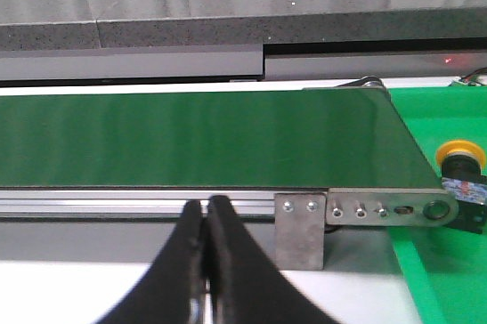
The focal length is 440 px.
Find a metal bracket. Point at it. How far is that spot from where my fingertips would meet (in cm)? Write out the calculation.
Where the fingertips would meet: pixel (214, 231), depth ≈ 11.7 cm
Metal bracket: pixel (299, 211), depth ≈ 29.5 cm
Forward = object depth - fingertip depth = 29.5 - 11.7 = 17.8 cm
Right of the fingertips ≈ 6.2 cm
Down from the fingertips ≈ 3.5 cm
Straight-line distance = sqrt(forward^2 + right^2 + down^2) = sqrt(17.8^2 + 6.2^2 + 3.5^2) = 19.2 cm
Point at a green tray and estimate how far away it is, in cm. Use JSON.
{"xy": [443, 262], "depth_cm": 31.5}
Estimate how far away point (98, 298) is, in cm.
30.9
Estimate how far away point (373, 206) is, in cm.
28.6
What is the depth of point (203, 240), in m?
0.090
